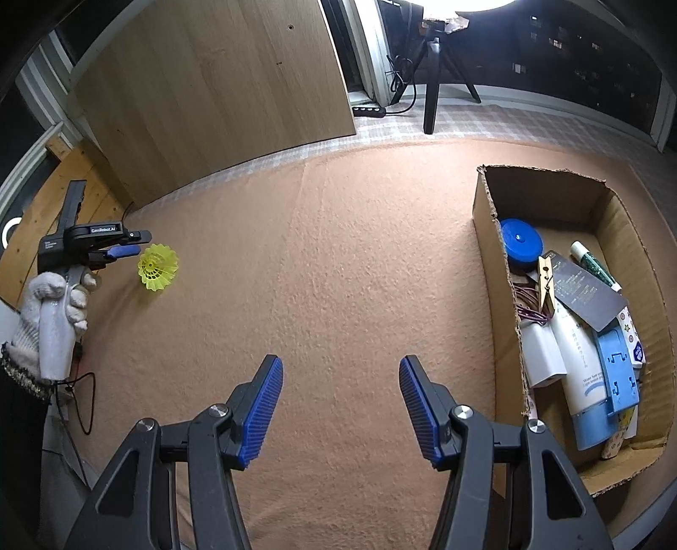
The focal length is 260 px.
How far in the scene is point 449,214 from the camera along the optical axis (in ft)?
0.808

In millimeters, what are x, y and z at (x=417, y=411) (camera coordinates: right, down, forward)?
(29, 44, 87)

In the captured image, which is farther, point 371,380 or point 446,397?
point 371,380

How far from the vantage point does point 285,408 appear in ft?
0.658

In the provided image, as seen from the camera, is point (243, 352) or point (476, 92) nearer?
point (243, 352)

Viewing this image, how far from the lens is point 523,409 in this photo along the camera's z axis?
0.103m

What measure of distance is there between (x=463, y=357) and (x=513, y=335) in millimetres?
60

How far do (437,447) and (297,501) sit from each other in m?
0.167

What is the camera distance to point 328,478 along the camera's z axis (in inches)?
6.53

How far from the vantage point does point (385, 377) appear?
194mm

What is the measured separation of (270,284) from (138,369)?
0.227 meters

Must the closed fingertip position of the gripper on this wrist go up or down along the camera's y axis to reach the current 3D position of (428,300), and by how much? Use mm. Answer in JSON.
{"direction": "up", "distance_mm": 30}

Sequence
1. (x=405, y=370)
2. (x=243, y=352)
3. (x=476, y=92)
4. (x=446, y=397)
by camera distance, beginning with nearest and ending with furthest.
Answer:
(x=446, y=397)
(x=405, y=370)
(x=243, y=352)
(x=476, y=92)

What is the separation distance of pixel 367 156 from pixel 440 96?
259 millimetres

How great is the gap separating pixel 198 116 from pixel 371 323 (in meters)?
0.449

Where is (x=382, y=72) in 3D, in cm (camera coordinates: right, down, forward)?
(7.4, -38.6, 33.0)

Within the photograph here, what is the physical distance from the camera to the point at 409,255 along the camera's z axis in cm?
23.6

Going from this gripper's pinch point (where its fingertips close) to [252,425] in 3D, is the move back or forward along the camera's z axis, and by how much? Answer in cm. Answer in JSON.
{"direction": "back", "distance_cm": 5.6}

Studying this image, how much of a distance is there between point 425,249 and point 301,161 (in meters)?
0.241

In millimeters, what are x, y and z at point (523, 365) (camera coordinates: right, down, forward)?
(101, 40, 114)

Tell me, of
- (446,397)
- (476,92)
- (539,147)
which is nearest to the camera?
(446,397)

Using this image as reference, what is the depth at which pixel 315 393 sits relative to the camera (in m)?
0.201

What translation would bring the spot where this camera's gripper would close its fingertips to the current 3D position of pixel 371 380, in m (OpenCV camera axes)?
(0.023, 0.031, 0.066)

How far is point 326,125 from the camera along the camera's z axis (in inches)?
13.92

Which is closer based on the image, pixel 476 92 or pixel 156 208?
pixel 476 92

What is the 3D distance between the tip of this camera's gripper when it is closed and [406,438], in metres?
0.094

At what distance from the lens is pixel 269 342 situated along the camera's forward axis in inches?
9.17
